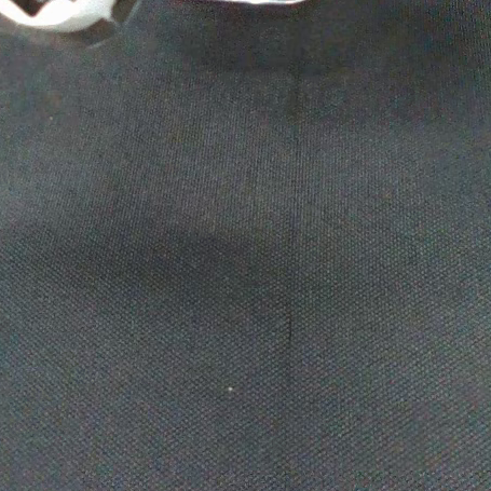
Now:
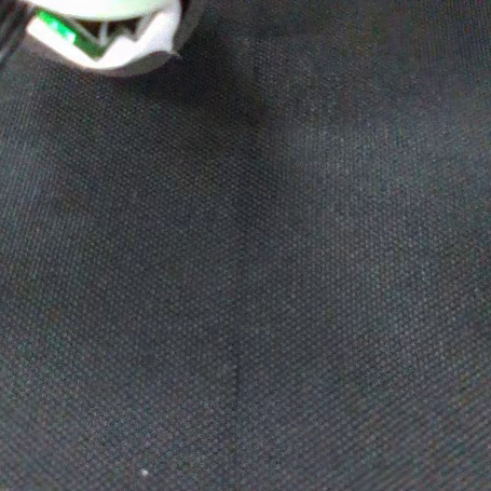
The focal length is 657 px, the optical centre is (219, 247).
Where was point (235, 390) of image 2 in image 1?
[288, 335]
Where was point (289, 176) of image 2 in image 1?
[324, 184]
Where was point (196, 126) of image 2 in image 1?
[255, 148]
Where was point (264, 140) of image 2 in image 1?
[305, 158]
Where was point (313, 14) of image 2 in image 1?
[341, 57]
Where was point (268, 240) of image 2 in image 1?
[309, 231]
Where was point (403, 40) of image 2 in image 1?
[410, 76]
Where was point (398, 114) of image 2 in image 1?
[405, 135]
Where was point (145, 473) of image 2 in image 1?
[229, 389]
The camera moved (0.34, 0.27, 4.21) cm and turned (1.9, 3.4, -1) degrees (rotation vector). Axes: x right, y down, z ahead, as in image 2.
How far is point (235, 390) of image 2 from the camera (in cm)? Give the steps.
In image 1: (288, 335)
Lens distortion: small
Without the rotation = (288, 335) rotated by (-1.9, -3.4, 1) degrees = (247, 358)
Shift in y = 358 - 390 = -32 px
Pixels from centre = 358 - 247 = 111 px
Depth = (focal length * move down - pixels from centre * move ahead) / shift = (657 * 0.27 - 111 * 4.21) / (-32) = (177.39 - 467.31) / (-32) = -289.92 / (-32) = 9.1 cm
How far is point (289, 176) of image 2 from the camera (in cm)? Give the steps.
In image 1: (324, 184)
Lens distortion: small
Without the rotation = (324, 184) rotated by (-1.9, -3.4, 1) degrees = (285, 208)
Shift in y = 208 - 176 = 32 px
Pixels from centre = 208 - 247 = -39 px
Depth = (focal length * move down - pixels from centre * move ahead) / shift = (657 * 0.27 - (-39) * 4.21) / 32 = (177.39 - (-164.19)) / 32 = 341.58 / 32 = 10.7 cm
